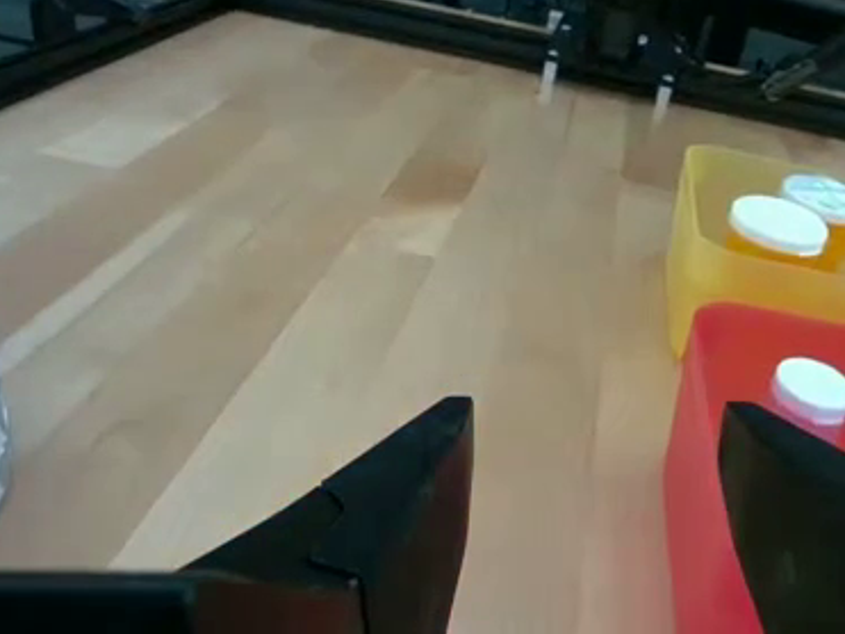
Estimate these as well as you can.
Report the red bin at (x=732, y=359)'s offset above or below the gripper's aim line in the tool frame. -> 5.7 cm down
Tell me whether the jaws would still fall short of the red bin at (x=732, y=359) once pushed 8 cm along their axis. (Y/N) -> Y
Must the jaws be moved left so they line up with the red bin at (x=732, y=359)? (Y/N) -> N
